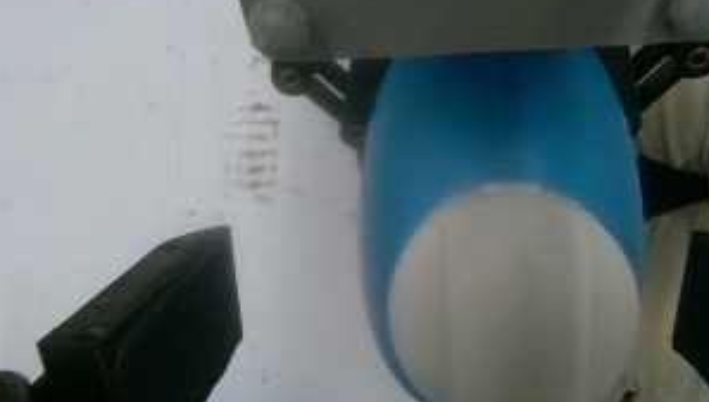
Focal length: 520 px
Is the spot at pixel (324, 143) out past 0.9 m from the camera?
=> No.
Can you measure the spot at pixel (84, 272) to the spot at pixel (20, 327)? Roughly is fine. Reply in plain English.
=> Approximately 0.08 m.
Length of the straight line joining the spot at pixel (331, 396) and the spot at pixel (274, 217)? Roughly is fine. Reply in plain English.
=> I get 0.14 m.
